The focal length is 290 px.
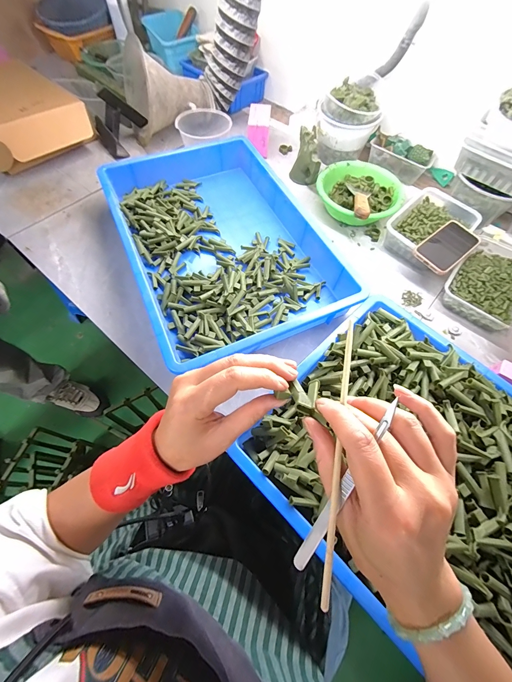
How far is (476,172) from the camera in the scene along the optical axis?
64.2 cm

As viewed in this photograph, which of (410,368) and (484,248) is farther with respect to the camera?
(484,248)

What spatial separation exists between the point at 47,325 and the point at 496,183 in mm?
1711

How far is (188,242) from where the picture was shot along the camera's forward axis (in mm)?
623

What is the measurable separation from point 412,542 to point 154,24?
1481mm

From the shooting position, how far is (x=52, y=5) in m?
0.907

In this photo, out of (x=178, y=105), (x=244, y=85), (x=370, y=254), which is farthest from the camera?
(x=244, y=85)

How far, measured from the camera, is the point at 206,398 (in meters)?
0.214

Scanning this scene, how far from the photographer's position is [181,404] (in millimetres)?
217

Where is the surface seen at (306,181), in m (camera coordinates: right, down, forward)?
(0.135, -0.428, 0.765)

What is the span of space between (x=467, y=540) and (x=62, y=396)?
1286mm

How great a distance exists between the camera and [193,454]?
23.9 centimetres

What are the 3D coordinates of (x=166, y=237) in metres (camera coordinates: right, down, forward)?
(-0.193, -0.223, 0.617)

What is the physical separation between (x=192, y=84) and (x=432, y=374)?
3.012 feet

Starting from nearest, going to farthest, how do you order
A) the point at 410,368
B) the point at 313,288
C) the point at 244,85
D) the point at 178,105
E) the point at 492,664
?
the point at 492,664 → the point at 410,368 → the point at 313,288 → the point at 178,105 → the point at 244,85

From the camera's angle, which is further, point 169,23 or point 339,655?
point 169,23

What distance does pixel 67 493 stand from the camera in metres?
0.305

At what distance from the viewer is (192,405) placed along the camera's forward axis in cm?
21.5

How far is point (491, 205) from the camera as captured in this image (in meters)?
0.659

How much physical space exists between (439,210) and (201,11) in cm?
102.0

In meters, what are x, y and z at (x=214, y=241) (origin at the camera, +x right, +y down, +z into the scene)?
(-0.092, -0.223, 0.638)

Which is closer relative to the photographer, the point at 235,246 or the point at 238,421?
the point at 238,421

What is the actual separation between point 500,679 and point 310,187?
34.73 inches
